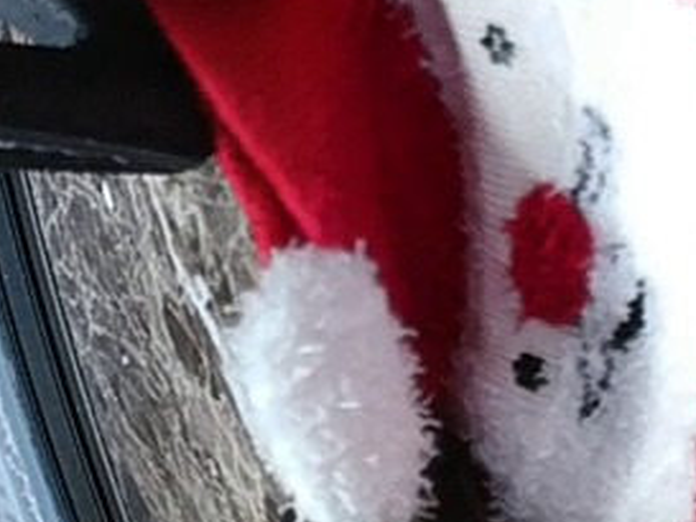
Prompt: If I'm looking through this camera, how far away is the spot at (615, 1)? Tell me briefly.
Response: The spot at (615, 1) has a depth from the camera of 6.0cm.

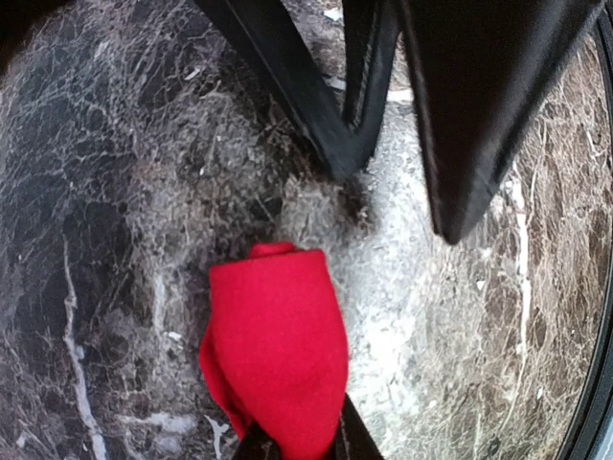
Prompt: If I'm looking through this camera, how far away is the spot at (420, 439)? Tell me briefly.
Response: The spot at (420, 439) has a depth from the camera of 10.2cm.

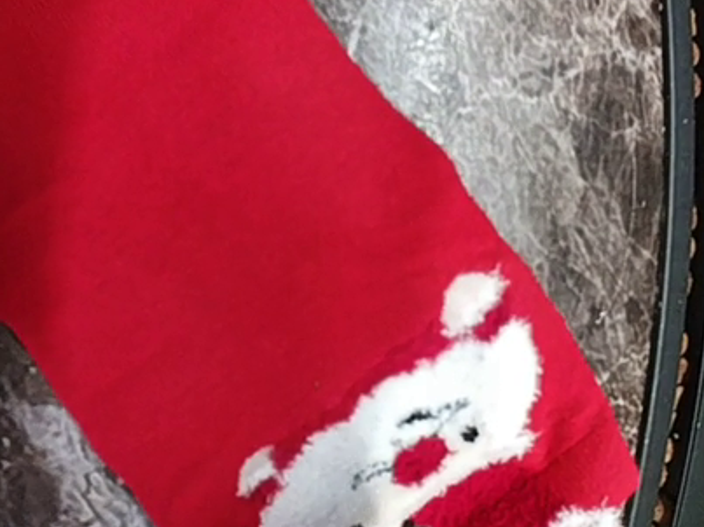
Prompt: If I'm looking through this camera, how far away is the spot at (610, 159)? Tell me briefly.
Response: The spot at (610, 159) has a depth from the camera of 12.3cm.

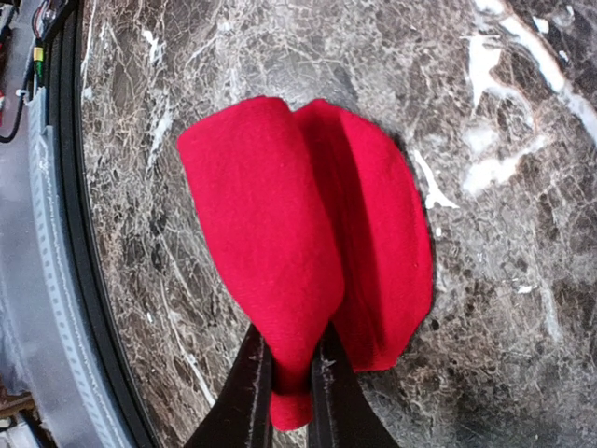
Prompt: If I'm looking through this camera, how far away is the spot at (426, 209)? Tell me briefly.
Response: The spot at (426, 209) has a depth from the camera of 7.8cm.

